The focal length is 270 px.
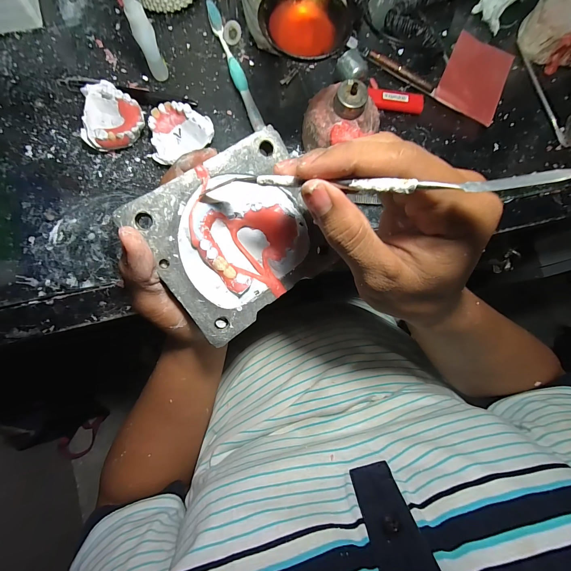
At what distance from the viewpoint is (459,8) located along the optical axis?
1.212 feet

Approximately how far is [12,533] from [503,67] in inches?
52.24

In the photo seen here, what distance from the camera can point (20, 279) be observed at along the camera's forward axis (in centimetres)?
26.7

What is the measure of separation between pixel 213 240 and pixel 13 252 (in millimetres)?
225

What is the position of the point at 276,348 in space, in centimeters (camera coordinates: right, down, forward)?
(-1.0, 7.2, 31.4)

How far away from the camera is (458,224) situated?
131 mm

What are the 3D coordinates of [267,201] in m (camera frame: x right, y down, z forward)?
(-0.013, -0.062, 0.203)

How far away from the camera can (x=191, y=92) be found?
1.017ft

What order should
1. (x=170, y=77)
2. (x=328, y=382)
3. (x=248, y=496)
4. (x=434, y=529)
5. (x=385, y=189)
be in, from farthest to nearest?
(x=170, y=77), (x=328, y=382), (x=248, y=496), (x=434, y=529), (x=385, y=189)

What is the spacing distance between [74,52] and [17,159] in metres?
0.137

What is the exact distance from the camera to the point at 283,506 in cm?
19.8

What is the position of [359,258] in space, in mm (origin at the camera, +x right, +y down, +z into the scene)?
(39, -14, 146)

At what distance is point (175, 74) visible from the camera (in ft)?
1.020

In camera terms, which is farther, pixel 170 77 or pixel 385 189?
pixel 170 77

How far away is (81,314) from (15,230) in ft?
0.348

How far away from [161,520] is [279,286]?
25.3 cm

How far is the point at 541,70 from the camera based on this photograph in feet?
1.142

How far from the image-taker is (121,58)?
30.8 centimetres

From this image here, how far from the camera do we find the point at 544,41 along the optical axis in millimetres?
324

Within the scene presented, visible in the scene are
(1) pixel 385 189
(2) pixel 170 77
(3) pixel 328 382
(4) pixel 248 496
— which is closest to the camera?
(1) pixel 385 189

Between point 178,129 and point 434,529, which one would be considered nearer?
point 434,529

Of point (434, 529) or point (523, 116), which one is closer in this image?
point (434, 529)
